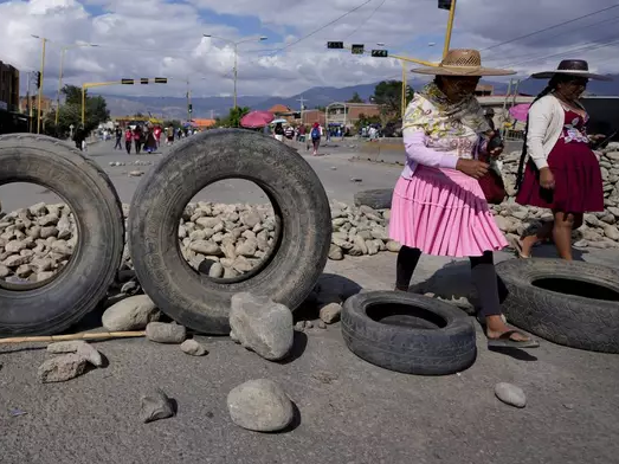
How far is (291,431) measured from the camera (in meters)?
2.62

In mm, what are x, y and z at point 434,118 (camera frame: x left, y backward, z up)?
(-839, -3745, 757)

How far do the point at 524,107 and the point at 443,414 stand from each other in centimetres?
1015

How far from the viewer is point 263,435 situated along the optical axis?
257cm

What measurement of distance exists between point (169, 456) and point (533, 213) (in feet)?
24.0

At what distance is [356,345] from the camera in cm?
342

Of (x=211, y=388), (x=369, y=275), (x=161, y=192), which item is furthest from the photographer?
(x=369, y=275)

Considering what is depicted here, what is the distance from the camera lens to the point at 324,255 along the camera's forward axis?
3.89m

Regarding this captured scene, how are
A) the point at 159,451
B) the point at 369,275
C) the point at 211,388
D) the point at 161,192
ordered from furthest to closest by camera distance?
1. the point at 369,275
2. the point at 161,192
3. the point at 211,388
4. the point at 159,451

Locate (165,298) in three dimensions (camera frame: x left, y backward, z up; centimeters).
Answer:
(92, -352, -43)

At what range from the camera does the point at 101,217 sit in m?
3.54

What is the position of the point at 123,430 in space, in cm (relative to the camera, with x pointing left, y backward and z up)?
(85, -253, -91)

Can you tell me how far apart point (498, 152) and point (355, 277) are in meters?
2.13

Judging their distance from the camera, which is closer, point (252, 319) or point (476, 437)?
point (476, 437)

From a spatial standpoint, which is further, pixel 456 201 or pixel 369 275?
pixel 369 275

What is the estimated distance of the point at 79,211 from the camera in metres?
3.54

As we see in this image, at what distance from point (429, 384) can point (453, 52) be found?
7.20ft

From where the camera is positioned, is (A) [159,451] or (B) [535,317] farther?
(B) [535,317]

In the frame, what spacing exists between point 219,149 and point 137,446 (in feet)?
6.34

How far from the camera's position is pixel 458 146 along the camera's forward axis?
378 cm

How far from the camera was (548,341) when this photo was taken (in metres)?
3.93

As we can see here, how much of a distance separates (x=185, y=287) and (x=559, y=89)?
350 centimetres

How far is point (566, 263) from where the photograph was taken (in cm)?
460
